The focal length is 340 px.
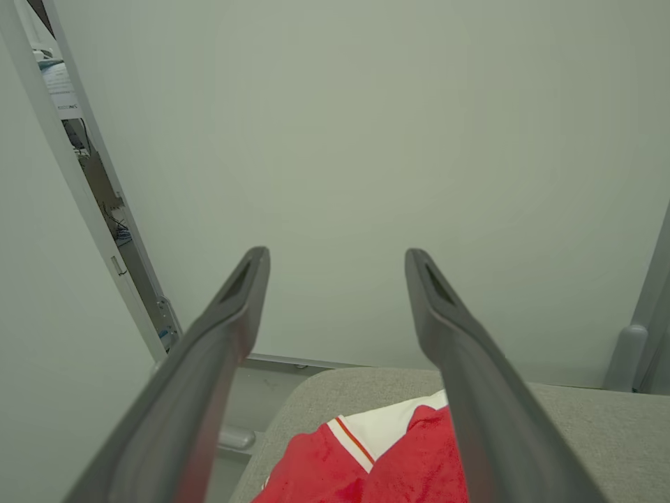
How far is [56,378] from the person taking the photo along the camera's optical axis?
43.4cm

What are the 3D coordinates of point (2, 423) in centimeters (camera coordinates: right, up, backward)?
(-39.1, -20.3, -37.7)

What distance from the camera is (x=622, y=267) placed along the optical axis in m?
0.515

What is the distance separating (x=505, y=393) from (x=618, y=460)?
351 mm

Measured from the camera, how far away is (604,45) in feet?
1.323

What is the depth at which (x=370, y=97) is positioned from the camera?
1.647ft

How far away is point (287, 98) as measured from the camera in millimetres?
534

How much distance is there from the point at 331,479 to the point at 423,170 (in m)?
0.424

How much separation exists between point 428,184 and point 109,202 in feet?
2.166

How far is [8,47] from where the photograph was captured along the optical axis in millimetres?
377

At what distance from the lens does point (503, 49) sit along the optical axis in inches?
17.07

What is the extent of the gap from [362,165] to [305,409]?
0.366 m

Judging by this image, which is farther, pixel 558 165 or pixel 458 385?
pixel 558 165

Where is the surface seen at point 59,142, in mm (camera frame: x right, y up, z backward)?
(-365, 145, -428)

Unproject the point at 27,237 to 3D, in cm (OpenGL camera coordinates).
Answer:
(-37.7, 1.6, -39.8)

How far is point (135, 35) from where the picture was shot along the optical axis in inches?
21.56

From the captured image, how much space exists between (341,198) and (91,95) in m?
0.523

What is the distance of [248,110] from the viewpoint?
0.558 meters

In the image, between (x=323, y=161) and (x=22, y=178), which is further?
(x=323, y=161)

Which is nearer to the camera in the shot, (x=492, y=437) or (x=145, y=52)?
(x=492, y=437)

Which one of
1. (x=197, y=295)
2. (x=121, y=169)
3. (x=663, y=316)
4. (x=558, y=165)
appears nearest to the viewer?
(x=558, y=165)

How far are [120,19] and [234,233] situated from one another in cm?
41.8

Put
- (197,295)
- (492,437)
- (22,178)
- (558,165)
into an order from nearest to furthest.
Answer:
(492,437), (22,178), (558,165), (197,295)
